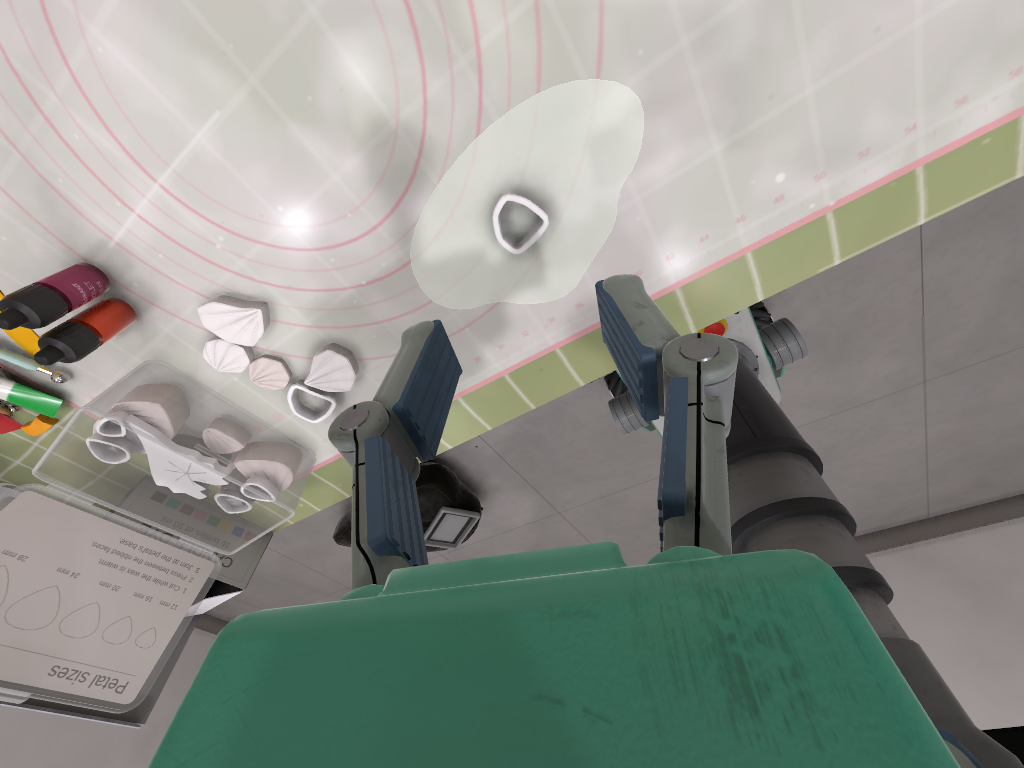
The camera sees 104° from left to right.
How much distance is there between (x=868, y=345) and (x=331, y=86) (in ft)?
4.886

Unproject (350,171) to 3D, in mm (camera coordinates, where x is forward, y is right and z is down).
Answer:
(209, -84, -111)

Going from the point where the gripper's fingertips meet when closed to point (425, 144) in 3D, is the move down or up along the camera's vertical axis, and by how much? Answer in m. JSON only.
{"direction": "up", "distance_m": 0.108}

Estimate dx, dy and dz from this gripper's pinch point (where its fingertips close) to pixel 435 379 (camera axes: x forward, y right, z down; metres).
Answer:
(-0.006, -0.027, 0.011)

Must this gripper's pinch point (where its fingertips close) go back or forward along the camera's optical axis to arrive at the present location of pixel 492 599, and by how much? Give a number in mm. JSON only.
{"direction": "back", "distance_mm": 83}

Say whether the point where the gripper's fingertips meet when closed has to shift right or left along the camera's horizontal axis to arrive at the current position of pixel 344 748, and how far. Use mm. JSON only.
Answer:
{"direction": "left", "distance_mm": 19}

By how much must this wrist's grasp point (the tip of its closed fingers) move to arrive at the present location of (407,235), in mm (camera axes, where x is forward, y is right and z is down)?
(103, -64, -73)

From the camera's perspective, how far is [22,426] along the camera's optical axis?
32.2cm

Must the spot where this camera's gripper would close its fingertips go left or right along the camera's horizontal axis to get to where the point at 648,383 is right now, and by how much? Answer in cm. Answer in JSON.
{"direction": "right", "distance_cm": 2.9}

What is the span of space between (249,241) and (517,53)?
0.176 meters

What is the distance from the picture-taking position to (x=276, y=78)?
0.185 meters

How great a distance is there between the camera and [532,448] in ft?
4.782

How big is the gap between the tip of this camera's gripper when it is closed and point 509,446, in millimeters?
1347

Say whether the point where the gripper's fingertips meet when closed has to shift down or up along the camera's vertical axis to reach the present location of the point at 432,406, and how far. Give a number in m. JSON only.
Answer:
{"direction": "down", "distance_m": 0.019}

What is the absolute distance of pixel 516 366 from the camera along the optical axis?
0.288m

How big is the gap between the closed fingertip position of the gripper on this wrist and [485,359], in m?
0.160

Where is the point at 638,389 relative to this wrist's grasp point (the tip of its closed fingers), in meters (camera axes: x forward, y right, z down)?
(-0.026, 0.028, 0.013)

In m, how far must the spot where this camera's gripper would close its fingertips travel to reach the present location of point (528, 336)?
0.147

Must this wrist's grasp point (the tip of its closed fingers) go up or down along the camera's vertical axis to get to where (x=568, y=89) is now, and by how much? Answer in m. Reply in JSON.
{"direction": "up", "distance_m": 0.125}

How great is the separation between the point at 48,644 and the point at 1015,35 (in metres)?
0.606
